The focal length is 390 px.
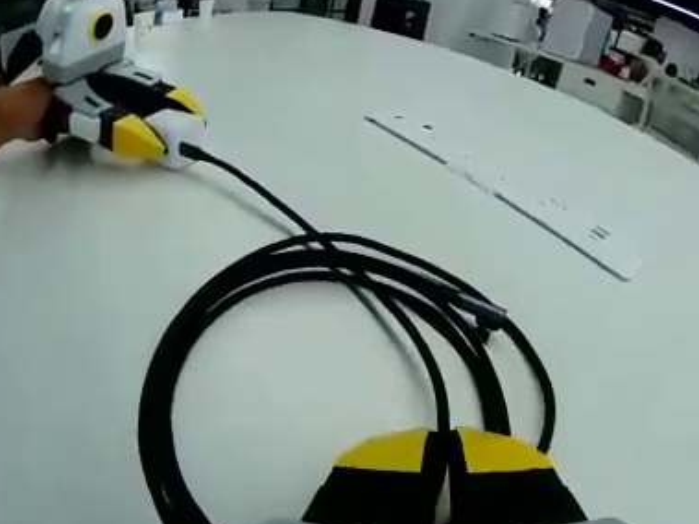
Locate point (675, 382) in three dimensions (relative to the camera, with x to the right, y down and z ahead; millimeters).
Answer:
(172, 68, 148)

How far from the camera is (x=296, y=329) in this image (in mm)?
175

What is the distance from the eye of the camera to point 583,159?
399 millimetres

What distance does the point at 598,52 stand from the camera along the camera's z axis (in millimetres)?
1830

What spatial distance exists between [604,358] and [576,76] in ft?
7.336

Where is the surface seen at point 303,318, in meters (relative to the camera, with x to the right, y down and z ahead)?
(-0.022, 0.026, 0.181)

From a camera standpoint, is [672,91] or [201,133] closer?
[201,133]

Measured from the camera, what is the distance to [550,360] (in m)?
0.165

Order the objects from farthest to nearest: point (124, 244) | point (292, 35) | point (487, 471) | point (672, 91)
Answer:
point (672, 91)
point (292, 35)
point (124, 244)
point (487, 471)

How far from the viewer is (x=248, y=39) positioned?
0.859 m

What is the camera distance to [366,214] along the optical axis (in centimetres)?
25.2

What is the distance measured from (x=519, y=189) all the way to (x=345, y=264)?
188 mm

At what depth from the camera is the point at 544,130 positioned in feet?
1.534

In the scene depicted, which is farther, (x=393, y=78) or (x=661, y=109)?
(x=661, y=109)

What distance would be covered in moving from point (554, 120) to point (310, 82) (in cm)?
37.9

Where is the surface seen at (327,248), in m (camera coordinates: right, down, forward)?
(-0.012, -0.007, 0.209)

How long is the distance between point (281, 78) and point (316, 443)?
1.712ft

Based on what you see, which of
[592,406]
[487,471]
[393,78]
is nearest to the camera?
[487,471]

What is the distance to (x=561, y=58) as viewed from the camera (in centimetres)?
180.5

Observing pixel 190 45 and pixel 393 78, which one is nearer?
pixel 393 78

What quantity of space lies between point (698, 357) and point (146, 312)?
1.028ft

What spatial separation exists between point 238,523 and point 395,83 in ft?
1.907

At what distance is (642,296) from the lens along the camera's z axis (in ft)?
0.675
